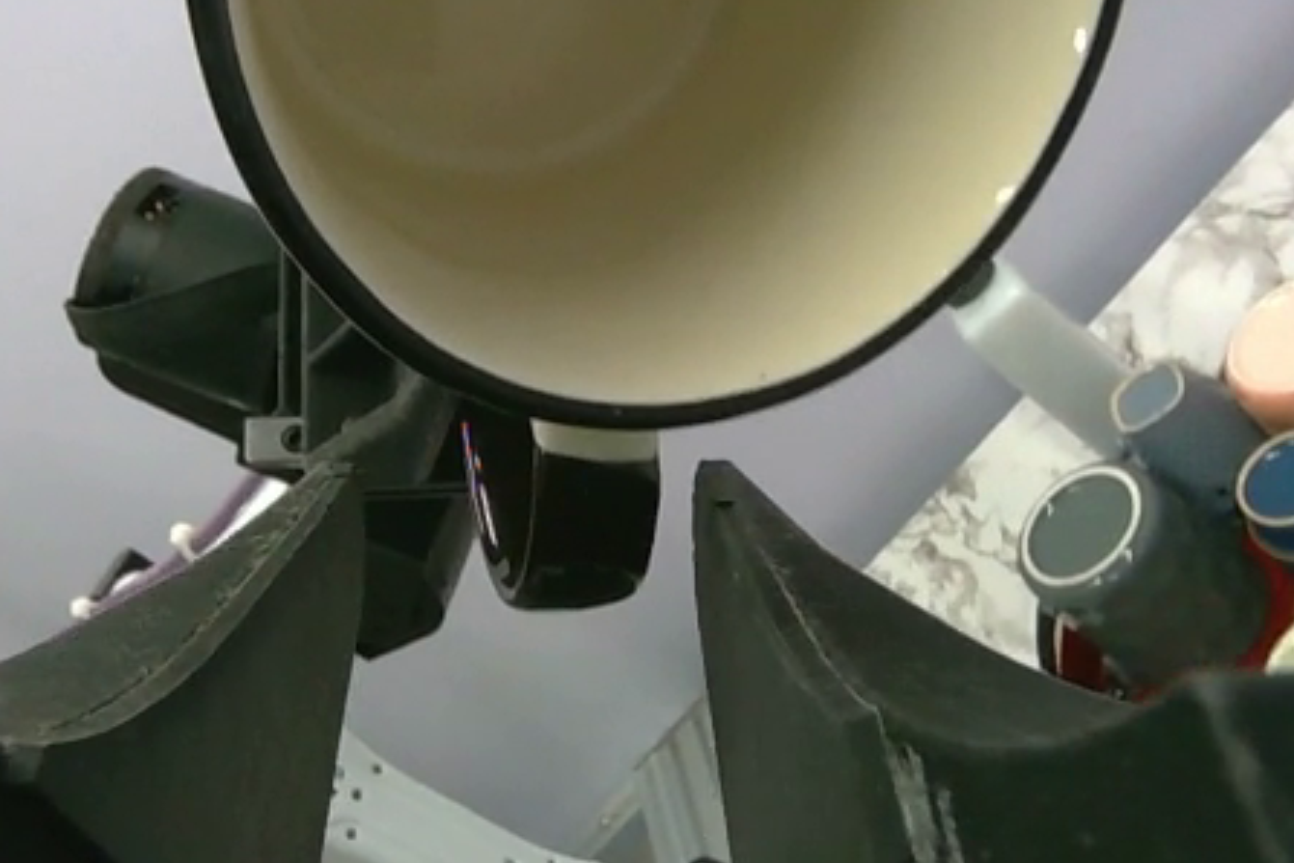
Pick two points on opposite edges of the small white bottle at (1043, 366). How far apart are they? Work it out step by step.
Real size ≈ 4.9 cm
Endpoints: (1022, 394), (1078, 324)
Size in the image = sqrt((1078 - 1022)^2 + (394 - 324)^2) = 90 px
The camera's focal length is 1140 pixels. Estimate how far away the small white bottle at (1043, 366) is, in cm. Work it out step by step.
Distance from the camera = focal length * real size / size in the image = 1140 * 4.9 / 90 = 62.1 cm
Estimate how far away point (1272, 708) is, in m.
0.03
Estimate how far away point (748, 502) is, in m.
0.12
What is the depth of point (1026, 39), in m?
0.12
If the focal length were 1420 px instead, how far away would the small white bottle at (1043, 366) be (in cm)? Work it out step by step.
Distance from the camera = focal length * real size / size in the image = 1420 * 4.9 / 90 = 77.3 cm
